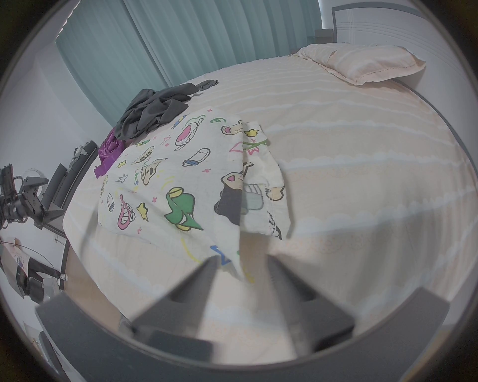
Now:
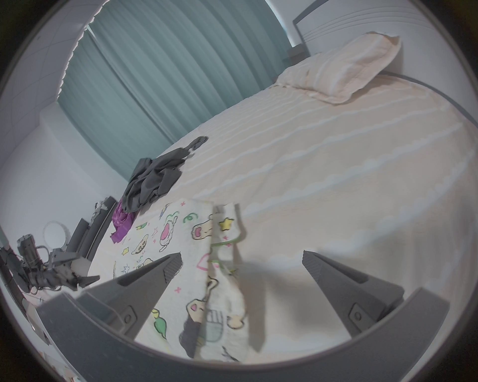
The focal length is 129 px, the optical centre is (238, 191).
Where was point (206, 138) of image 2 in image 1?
[216, 82]
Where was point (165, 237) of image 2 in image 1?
[184, 137]
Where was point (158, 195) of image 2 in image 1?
[160, 123]
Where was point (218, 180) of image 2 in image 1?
[237, 109]
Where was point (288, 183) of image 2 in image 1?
[306, 117]
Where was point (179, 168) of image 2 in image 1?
[185, 103]
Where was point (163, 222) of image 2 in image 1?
[180, 127]
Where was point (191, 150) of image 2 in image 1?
[199, 90]
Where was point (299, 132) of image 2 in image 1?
[317, 91]
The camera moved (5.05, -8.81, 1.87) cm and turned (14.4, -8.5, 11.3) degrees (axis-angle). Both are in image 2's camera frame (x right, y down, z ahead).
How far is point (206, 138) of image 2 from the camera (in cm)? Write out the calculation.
In image 1: (216, 82)
Lens distortion: too large to triangulate
Estimated depth ≈ 57.2 cm
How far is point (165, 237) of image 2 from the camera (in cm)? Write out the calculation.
In image 1: (184, 137)
Lens distortion: too large to triangulate
Estimated depth ≈ 17.2 cm
